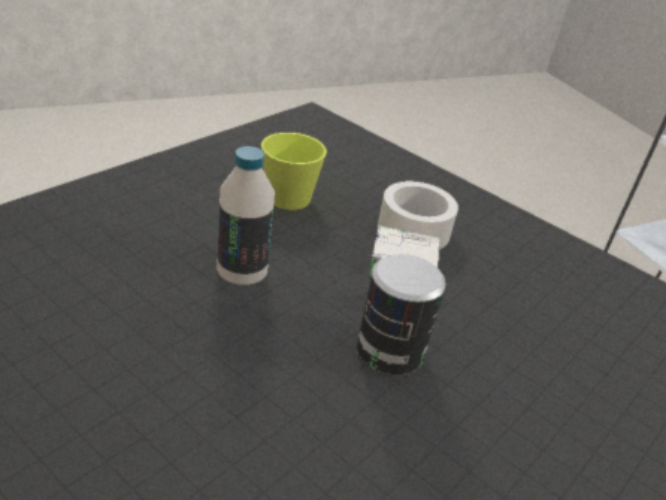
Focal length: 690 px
**Question:** Report the depth value at the bottle located at (x=245, y=220). [centimeters]
**Answer:** 75.5 centimetres or so.

**Question:** So how far away from us is the cup located at (x=293, y=176) in this picture in centimeters?
**Answer:** About 91.0 centimetres from the camera.

**Question:** How much distance separates the camera from the can located at (x=399, y=314) in centimeters?
**Answer:** About 66.6 centimetres.

**Question:** Distance of the point at (x=279, y=220) relative to the cup located at (x=293, y=176) in centimeters?
**Answer:** 6.2 centimetres

**Question:** I'd like the distance from the camera to the point at (x=436, y=291). [centimeters]
**Answer:** About 66.6 centimetres.

**Question:** What distance is there between the can located at (x=399, y=314) and the bottle located at (x=245, y=220) in centimeters?
**Answer:** Roughly 20.6 centimetres in a straight line.

**Question:** How far is the point at (x=421, y=241) away from the point at (x=402, y=366) in centimeters?
**Answer:** My estimate is 21.9 centimetres.

